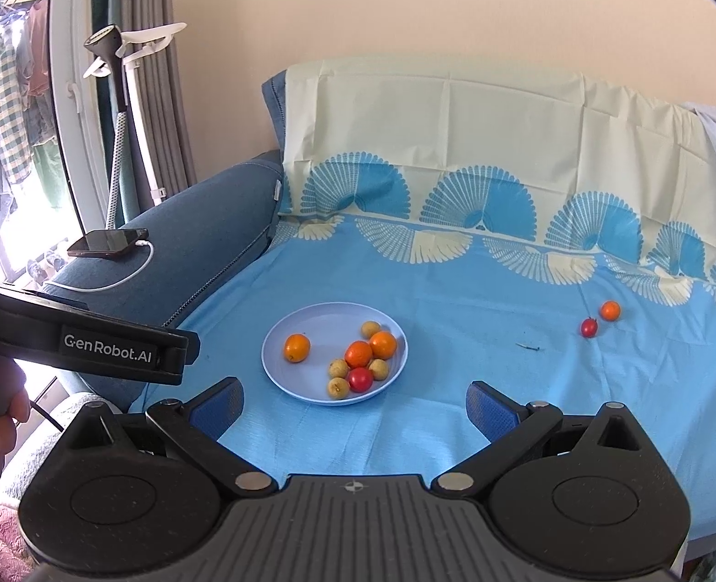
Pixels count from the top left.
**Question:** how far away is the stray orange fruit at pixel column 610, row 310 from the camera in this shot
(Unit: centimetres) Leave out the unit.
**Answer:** 48.4

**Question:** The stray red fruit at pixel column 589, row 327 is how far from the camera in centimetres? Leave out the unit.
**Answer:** 46.5

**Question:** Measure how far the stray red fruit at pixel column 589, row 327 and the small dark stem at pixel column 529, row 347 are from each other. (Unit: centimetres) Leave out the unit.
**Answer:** 12.4

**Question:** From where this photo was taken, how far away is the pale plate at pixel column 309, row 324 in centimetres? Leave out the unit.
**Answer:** 51.7

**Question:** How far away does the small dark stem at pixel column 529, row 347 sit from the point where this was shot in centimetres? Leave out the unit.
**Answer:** 46.4

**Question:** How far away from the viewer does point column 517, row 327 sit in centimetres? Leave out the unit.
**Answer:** 50.2

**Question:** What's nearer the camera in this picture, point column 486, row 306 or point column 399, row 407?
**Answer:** point column 399, row 407

